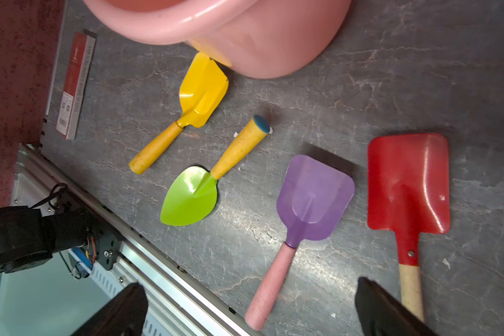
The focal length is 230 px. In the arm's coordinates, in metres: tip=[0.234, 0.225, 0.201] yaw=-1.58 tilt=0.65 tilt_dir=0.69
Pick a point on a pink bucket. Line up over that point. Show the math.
Pink bucket: at (262, 18)
Going straight down, the gripper lands at: (320, 216)
Gap right in the picture ≈ -0.015 m
Gap up in the picture ≈ 0.143 m
Picture right, in the arm's axes = (cos(yaw), sin(yaw)) = (cos(-1.58), sin(-1.58)) = (-0.009, -1.000)
Picture up, in the arm's axes = (-sin(yaw), cos(yaw)) = (1.000, -0.009)
Move = gap right × picture right + gap up × picture up = -0.015 × (-0.009, -1.000) + 0.143 × (1.000, -0.009) = (0.143, 0.014) m
New position = tip + move = (0.234, 0.225) + (0.143, 0.014) = (0.377, 0.239) m
Length of the move = √(0.143² + 0.014²) = 0.144 m
Lined up before moving (within 0.02 m)? 0.144 ≥ 0.02, so no
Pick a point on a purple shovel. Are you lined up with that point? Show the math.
Purple shovel: at (316, 194)
Going straight down, the gripper lands at: (320, 216)
Gap right in the picture ≈ -0.003 m
Gap up in the picture ≈ 0.025 m
Picture right, in the arm's axes = (cos(yaw), sin(yaw)) = (cos(-1.58), sin(-1.58)) = (-0.009, -1.000)
Picture up, in the arm's axes = (-sin(yaw), cos(yaw)) = (1.000, -0.009)
Move = gap right × picture right + gap up × picture up = -0.003 × (-0.009, -1.000) + 0.025 × (1.000, -0.009) = (0.025, 0.003) m
New position = tip + move = (0.234, 0.225) + (0.025, 0.003) = (0.259, 0.228) m
Length of the move = √(0.025² + 0.003²) = 0.025 m
Lined up (within 0.02 m)? 0.025 ≥ 0.02, so no
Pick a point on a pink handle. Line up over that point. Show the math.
Pink handle: at (268, 289)
Going straight down, the gripper lands at: (320, 216)
Gap right in the picture ≈ -0.054 m
Gap up in the picture ≈ -0.082 m
Picture right, in the arm's axes = (cos(yaw), sin(yaw)) = (cos(-1.58), sin(-1.58)) = (-0.009, -1.000)
Picture up, in the arm's axes = (-sin(yaw), cos(yaw)) = (1.000, -0.009)
Move = gap right × picture right + gap up × picture up = -0.054 × (-0.009, -1.000) + (-0.082) × (1.000, -0.009) = (-0.082, 0.055) m
New position = tip + move = (0.234, 0.225) + (-0.082, 0.055) = (0.152, 0.280) m
Length of the move = √((-0.082)² + 0.055²) = 0.099 m
Lined up before moving (within 0.02 m)? 0.099 ≥ 0.02, so no
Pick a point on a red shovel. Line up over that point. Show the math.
Red shovel: at (408, 173)
Going straight down, the gripper lands at: (320, 216)
Gap right in the picture ≈ 0.085 m
Gap up in the picture ≈ 0.048 m
Picture right, in the arm's axes = (cos(yaw), sin(yaw)) = (cos(-1.58), sin(-1.58)) = (-0.009, -1.000)
Picture up, in the arm's axes = (-sin(yaw), cos(yaw)) = (1.000, -0.009)
Move = gap right × picture right + gap up × picture up = 0.085 × (-0.009, -1.000) + 0.048 × (1.000, -0.009) = (0.047, -0.085) m
New position = tip + move = (0.234, 0.225) + (0.047, -0.085) = (0.281, 0.140) m
Length of the move = √(0.047² + (-0.085)²) = 0.097 m
Lined up before moving (within 0.02 m)? 0.097 ≥ 0.02, so no
